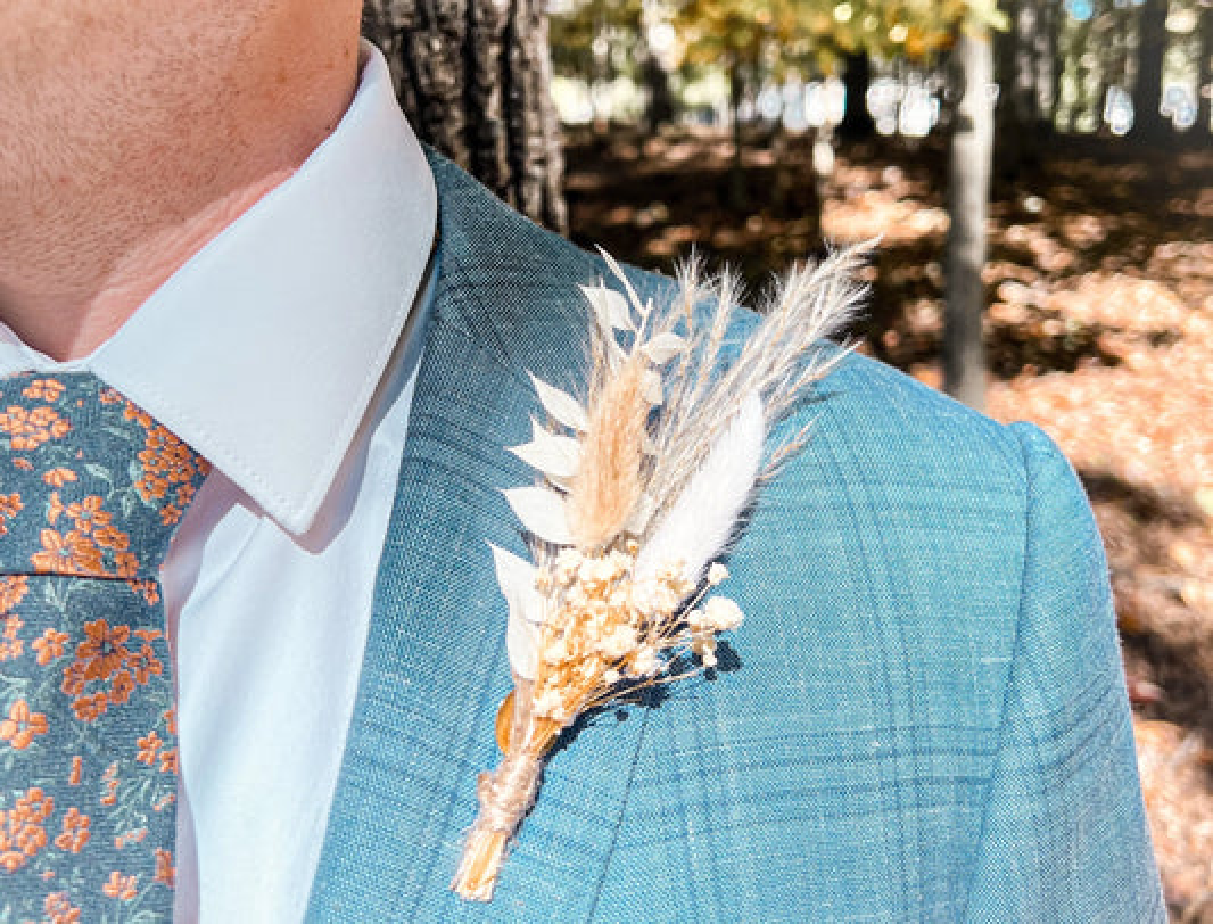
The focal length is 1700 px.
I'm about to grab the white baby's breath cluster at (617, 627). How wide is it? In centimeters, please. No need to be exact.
4 cm
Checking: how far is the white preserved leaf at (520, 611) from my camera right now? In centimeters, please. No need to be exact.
34 cm
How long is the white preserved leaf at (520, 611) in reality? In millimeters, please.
26 mm
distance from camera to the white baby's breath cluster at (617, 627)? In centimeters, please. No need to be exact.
34 cm
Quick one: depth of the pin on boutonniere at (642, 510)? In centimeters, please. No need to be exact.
35 cm
